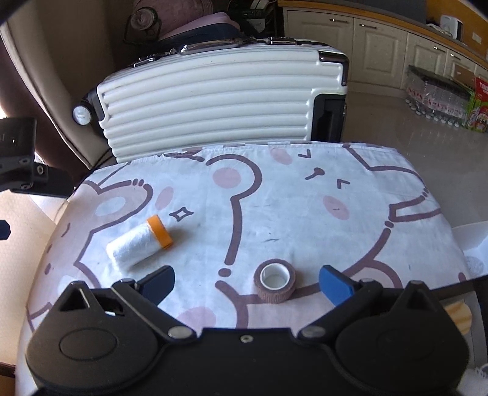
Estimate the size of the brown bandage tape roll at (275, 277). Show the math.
Actual size ≈ 4.7 cm
Edge pixels: (274, 258), (274, 303)
Apparent size = 303 − 258 = 45 px
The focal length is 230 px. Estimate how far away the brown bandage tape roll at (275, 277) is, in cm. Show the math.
Distance = focal length × actual size ÷ apparent size = 230 × 4.7 ÷ 45 = 24.0 cm
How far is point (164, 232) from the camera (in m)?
0.266
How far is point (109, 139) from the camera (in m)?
0.396
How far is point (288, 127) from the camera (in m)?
0.397
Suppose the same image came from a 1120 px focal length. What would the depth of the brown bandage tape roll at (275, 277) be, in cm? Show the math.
Distance = focal length × actual size ÷ apparent size = 1120 × 4.7 ÷ 45 = 117.0 cm
